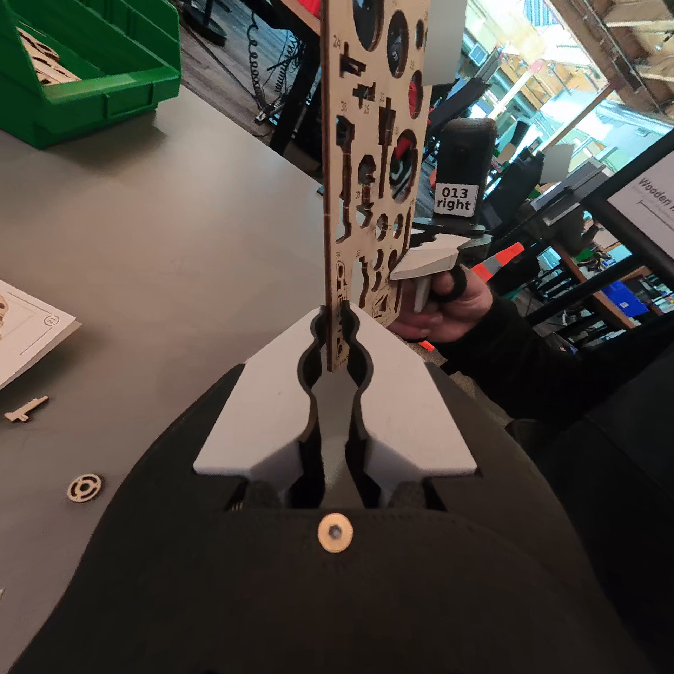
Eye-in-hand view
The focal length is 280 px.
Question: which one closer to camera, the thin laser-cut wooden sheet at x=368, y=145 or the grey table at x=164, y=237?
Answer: thin laser-cut wooden sheet

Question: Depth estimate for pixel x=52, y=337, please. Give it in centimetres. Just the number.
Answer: 15.5

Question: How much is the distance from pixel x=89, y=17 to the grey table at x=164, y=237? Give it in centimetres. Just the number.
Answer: 28.4

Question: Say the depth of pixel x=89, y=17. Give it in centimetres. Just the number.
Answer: 30.8

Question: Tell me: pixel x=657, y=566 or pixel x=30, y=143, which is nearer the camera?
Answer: pixel x=657, y=566

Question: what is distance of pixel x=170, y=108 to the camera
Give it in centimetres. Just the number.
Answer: 38.1

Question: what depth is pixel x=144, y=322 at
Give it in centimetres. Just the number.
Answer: 21.0

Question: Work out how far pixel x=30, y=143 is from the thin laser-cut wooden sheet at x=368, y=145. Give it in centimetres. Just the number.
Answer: 30.1

